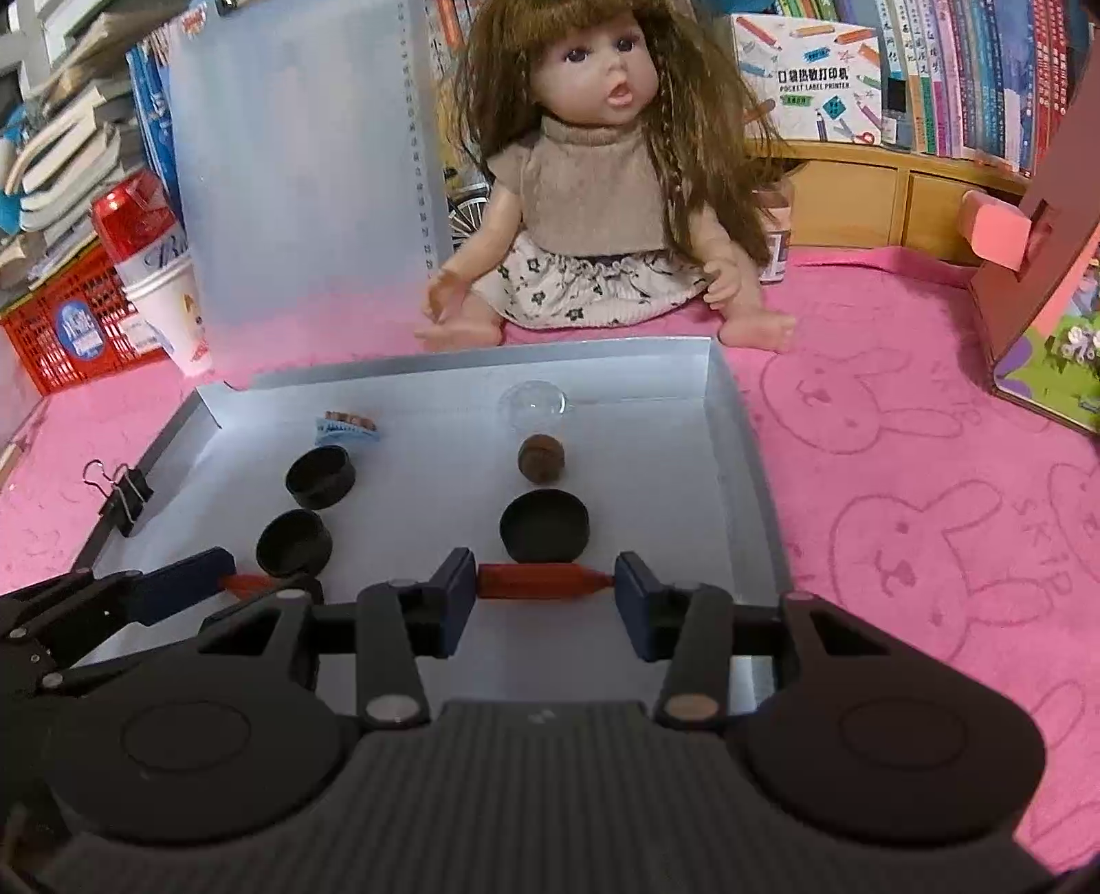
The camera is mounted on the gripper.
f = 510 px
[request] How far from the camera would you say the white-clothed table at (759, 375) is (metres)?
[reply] I don't see any white-clothed table in this image.
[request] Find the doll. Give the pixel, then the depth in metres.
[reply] (599, 207), 0.275 m
